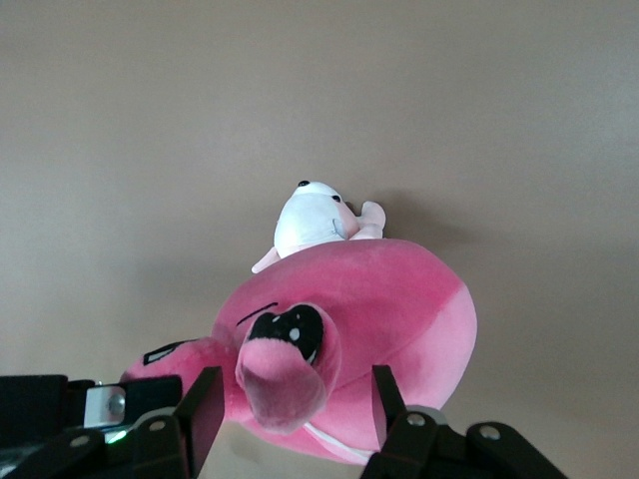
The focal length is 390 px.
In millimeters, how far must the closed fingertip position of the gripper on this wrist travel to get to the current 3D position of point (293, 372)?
5

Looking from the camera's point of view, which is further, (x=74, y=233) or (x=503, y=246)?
(x=74, y=233)

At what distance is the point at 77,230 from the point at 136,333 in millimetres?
295

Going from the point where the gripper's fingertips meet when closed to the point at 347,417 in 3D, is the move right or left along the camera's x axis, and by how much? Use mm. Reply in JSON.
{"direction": "right", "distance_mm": 23}

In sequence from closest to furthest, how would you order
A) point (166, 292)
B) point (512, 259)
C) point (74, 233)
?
point (512, 259)
point (166, 292)
point (74, 233)

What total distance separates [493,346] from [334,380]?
42.8cm

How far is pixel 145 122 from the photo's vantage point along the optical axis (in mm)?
758

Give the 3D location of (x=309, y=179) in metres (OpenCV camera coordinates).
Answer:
(-0.020, -0.098, 0.610)

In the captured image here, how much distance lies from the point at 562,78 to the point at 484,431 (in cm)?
46.7

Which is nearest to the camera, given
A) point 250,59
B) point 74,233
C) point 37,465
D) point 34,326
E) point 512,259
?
point 37,465

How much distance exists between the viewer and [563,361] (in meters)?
0.488

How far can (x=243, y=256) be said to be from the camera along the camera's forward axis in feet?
2.304

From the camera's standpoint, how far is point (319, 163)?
0.597 m

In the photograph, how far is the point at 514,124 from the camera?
1.525 ft

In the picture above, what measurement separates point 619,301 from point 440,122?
0.303 m

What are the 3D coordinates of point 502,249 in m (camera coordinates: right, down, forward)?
(0.234, 0.011, 0.497)

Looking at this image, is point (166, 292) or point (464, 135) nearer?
point (464, 135)

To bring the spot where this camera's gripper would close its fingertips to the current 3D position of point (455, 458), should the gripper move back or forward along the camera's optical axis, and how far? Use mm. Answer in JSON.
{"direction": "back", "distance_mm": 61}

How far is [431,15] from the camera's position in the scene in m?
0.485

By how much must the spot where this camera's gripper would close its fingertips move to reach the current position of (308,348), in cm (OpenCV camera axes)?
(0.5, -1.3, 0.5)

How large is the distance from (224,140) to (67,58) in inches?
18.55

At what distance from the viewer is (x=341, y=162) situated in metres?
0.578

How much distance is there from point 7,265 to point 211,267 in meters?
0.821

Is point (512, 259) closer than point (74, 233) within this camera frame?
Yes

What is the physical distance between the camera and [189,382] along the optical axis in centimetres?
18.8

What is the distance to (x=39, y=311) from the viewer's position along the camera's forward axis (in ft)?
3.613

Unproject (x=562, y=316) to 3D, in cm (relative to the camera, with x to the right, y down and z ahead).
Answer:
(30.1, 9.5, 47.9)
